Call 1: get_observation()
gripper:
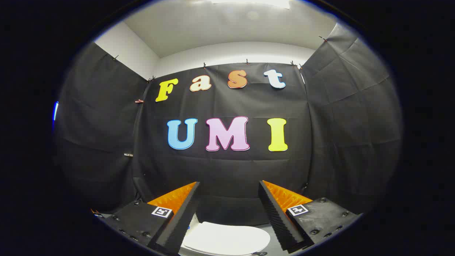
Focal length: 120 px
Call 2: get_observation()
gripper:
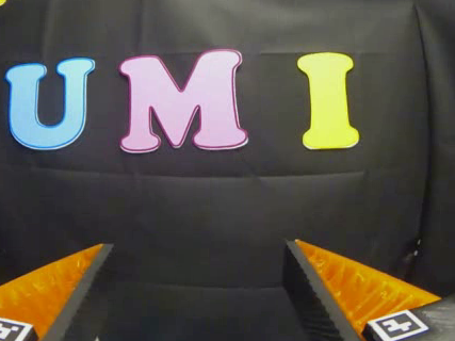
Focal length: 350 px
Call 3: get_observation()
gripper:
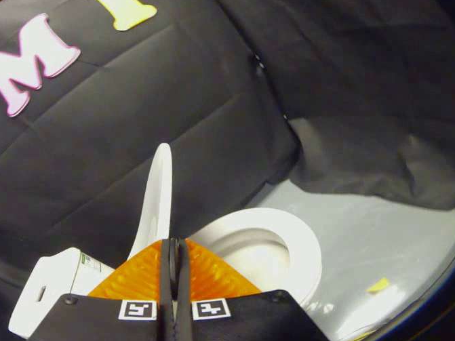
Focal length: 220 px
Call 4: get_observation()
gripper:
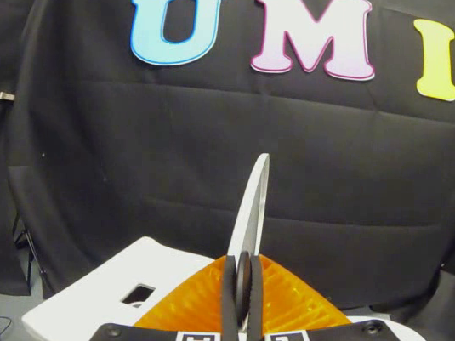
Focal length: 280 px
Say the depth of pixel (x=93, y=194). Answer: approximately 85.8cm
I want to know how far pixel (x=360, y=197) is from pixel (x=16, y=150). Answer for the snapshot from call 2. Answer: approximately 101.7cm
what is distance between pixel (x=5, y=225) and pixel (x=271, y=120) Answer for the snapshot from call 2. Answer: approximately 89.7cm
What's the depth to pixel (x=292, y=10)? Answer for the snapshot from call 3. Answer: approximately 46.4cm
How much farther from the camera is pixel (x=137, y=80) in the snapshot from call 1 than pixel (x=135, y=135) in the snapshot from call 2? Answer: 30.2cm
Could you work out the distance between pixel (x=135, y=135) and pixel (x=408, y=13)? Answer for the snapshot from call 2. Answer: approximately 92.7cm
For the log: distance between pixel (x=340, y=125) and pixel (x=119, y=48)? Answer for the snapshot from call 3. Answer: approximately 78.9cm
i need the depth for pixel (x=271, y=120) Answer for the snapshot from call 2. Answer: approximately 89.9cm
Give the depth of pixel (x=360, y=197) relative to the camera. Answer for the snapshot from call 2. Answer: approximately 89.3cm
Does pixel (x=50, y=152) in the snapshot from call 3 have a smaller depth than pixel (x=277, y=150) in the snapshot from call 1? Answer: yes
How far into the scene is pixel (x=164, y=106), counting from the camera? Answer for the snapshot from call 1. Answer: approximately 118.0cm
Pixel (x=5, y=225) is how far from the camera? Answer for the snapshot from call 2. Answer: approximately 95.3cm
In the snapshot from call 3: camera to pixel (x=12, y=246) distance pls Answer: approximately 59.0cm
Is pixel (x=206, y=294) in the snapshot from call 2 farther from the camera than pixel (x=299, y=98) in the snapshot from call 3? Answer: yes
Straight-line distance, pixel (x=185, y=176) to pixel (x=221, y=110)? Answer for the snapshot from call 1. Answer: approximately 72.1cm
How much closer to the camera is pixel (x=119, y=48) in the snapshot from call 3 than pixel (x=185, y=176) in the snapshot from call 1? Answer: 37.8cm
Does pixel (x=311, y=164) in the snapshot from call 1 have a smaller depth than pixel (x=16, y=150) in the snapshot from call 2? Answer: yes
